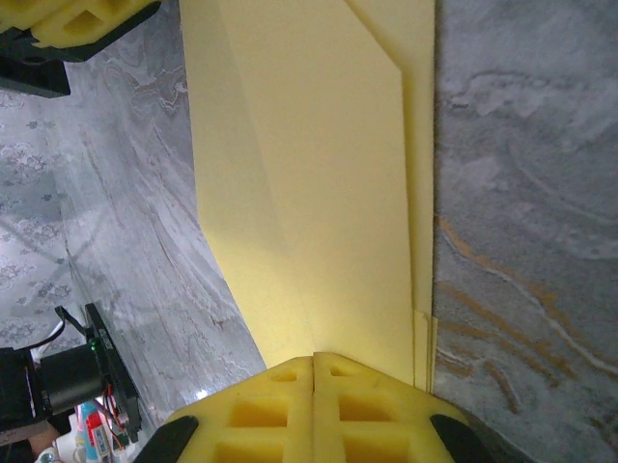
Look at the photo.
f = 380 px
Question: How far forward must the end effector still travel before its fingertips come level with the thin yellow paper sheet seen at <303, 124>?
Answer: Approx. 0.016 m

Question: What left-right and up-down translation of the end effector aligns it with the thin yellow paper sheet seen at <303, 124>, leaving depth alone?
Answer: Left: 0.002 m; up: 0.058 m

